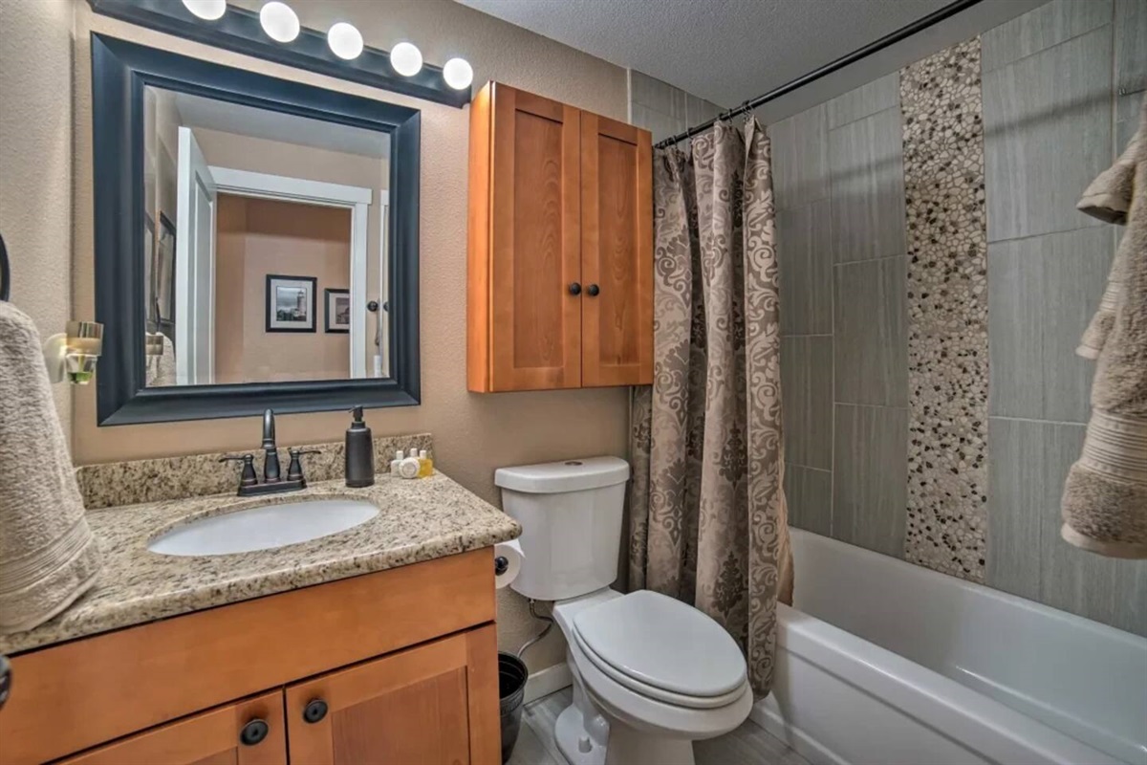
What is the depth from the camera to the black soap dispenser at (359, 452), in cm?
121.8
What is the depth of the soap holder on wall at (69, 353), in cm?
96.6
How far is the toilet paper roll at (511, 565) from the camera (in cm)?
114.6
